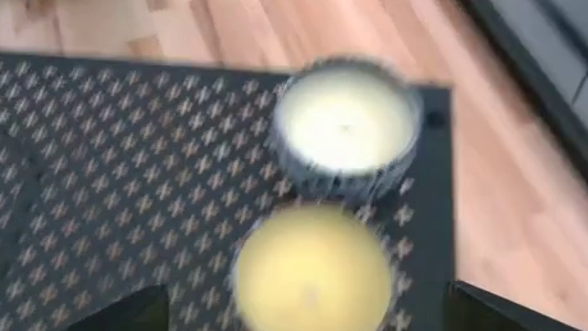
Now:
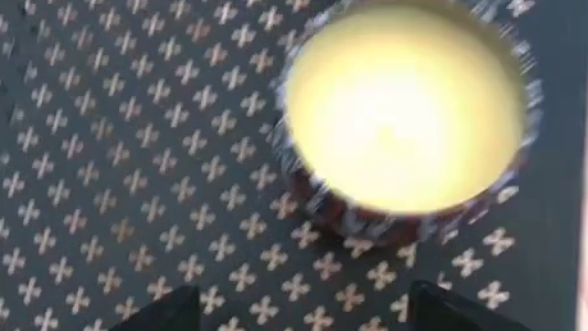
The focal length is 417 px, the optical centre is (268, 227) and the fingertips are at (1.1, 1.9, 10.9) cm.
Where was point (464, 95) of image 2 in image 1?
[354, 272]
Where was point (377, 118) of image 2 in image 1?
[298, 290]
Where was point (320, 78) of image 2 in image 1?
[259, 268]
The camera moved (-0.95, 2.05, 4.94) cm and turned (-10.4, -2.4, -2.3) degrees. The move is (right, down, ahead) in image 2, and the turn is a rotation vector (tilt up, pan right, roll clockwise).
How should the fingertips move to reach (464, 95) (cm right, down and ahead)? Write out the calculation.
In image 1: (354, 272)
Lens distortion: small
Without the rotation = (354, 272) rotated by (10.4, 2.4, 2.3) degrees = (372, 200)
Disparity in y = 200 − 95 = 105 px
Pixels from centre = 200 − 227 = -27 px
Depth = (focal length × move down − pixels from centre × move ahead) / disparity = (417 × 2.05 − (-27) × 4.94) / 105 = (854.85 − (-133.38)) / 105 = 988.23 / 105 = 9.4 cm
Right of the camera = (x − centre x) × depth / focal length = (464 − 268) × 9.4 / 417 = 4.4 cm
Down from the camera = (y − centre y) × depth / focal length = (95 − 227) × 9.4 / 417 = -3.0 cm
Offset = (right, down, depth) − fingertips = (4.4, -3.0, 9.4) − (1.1, 1.9, 10.9) = (3.3, -4.9, -1.5) cm
Between the fingers? no
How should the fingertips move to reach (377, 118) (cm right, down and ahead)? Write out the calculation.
In image 1: (298, 290)
Lens distortion: small
Without the rotation = (298, 290) rotated by (10.4, 2.4, 2.3) degrees = (314, 215)
Disparity in y = 215 − 118 = 97 px
Pixels from centre = 215 − 227 = -12 px
Depth = (focal length × move down − pixels from centre × move ahead) / disparity = (417 × 2.05 − (-12) × 4.94) / 97 = (854.85 − (-59.28)) / 97 = 914.13 / 97 = 9.4 cm
Right of the camera = (x − centre x) × depth / focal length = (377 − 268) × 9.4 / 417 = 2.5 cm
Down from the camera = (y − centre y) × depth / focal length = (118 − 227) × 9.4 / 417 = -2.5 cm
Offset = (right, down, depth) − fingertips = (2.5, -2.5, 9.4) − (1.1, 1.9, 10.9) = (1.4, -4.4, -1.5) cm
Between the fingers? no
